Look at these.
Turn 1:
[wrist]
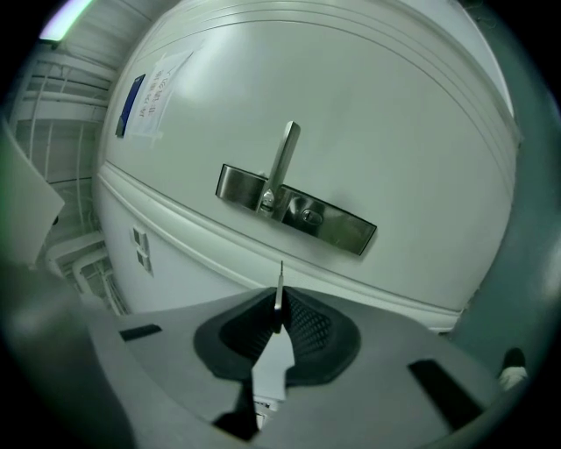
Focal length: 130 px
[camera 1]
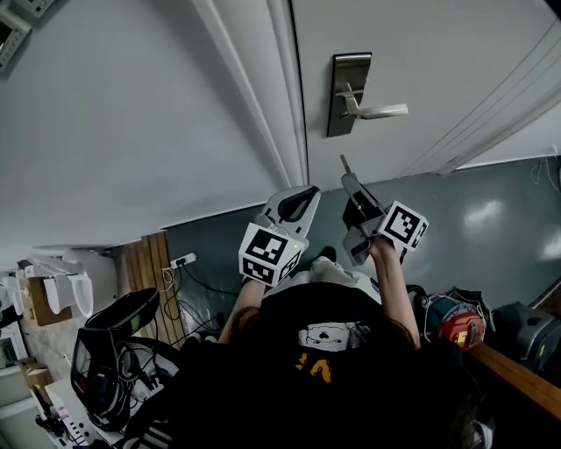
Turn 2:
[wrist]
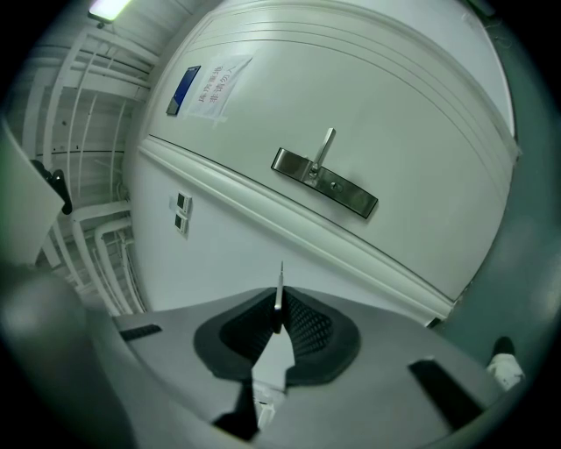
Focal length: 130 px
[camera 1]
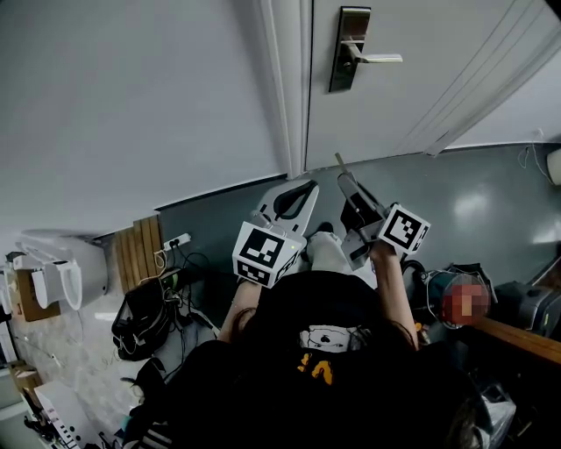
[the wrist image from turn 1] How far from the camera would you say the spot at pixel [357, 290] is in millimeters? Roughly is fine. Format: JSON {"result_mm": 269}
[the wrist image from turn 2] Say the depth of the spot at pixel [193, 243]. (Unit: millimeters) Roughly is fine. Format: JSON {"result_mm": 582}
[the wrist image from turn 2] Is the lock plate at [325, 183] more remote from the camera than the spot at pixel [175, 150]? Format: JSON {"result": false}
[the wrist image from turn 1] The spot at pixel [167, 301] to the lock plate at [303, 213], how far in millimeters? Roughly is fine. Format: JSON {"result_mm": 726}
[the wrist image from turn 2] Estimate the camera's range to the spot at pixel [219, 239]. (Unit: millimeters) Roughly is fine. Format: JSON {"result_mm": 526}
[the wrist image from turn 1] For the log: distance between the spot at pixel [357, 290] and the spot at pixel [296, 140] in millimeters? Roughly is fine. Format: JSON {"result_mm": 337}
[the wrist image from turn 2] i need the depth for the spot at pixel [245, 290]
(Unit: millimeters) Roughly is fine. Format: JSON {"result_mm": 557}
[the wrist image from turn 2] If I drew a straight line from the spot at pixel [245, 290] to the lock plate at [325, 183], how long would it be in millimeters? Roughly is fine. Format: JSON {"result_mm": 544}
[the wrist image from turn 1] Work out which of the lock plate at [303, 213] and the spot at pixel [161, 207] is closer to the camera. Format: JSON {"result": "lock plate at [303, 213]"}
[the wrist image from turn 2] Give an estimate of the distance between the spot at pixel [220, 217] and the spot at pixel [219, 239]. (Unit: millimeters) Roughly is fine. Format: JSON {"result_mm": 103}
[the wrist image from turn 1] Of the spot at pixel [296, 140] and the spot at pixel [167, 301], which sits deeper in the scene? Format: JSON {"result": "spot at pixel [167, 301]"}
